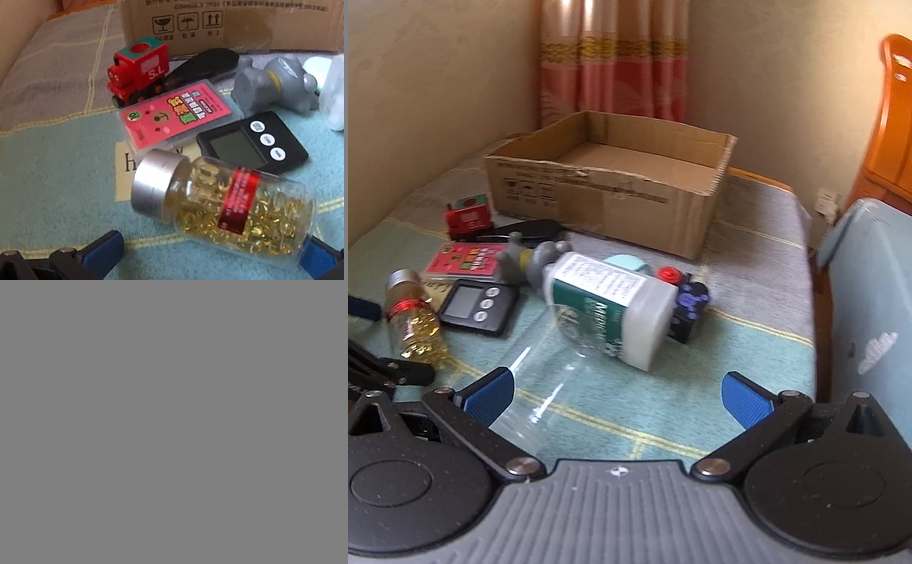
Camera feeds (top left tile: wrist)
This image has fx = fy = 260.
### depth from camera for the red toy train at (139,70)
20.3 cm

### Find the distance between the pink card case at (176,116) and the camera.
20.3 cm

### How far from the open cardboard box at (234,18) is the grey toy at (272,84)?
9.9 cm

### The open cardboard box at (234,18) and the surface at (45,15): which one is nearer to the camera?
The open cardboard box at (234,18)

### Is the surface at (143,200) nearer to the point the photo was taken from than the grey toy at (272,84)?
Yes

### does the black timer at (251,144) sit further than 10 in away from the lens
No

